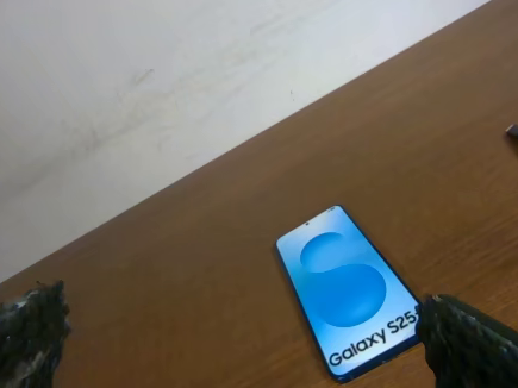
**Question:** Measure the width of the phone from the image. (Unit: metres) Answer in JSON.
**Answer:** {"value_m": 0.075}

**Question:** Tell me the distance between the camera and the phone. (Unit: metres) Answer in JSON.
**Answer:** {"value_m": 0.287}

